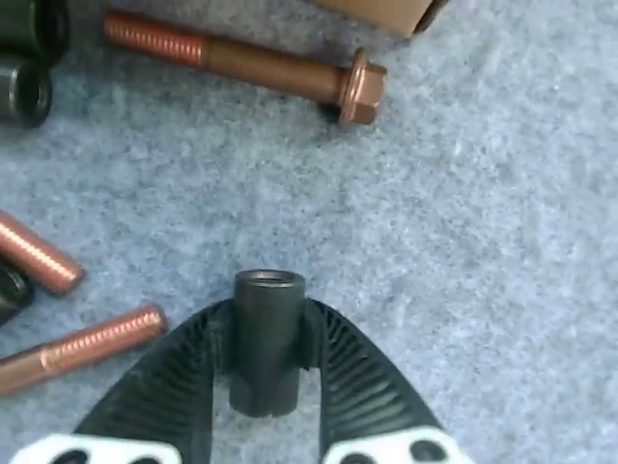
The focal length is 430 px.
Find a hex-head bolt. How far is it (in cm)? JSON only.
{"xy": [354, 89], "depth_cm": 12.1}
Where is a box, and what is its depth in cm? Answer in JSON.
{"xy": [407, 18], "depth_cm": 12.6}
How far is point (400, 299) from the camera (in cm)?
13.5
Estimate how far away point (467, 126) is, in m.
0.134
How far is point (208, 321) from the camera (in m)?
0.109
